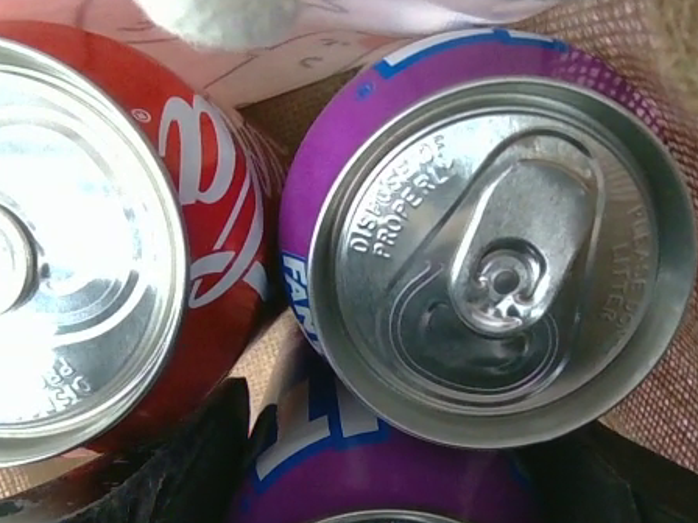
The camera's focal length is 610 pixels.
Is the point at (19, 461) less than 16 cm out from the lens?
yes

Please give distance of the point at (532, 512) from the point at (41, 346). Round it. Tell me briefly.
That's roughly 8 cm.

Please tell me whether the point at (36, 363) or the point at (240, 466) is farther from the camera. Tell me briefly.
That would be the point at (240, 466).

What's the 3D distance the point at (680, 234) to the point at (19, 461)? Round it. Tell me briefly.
Estimated: 10 cm.

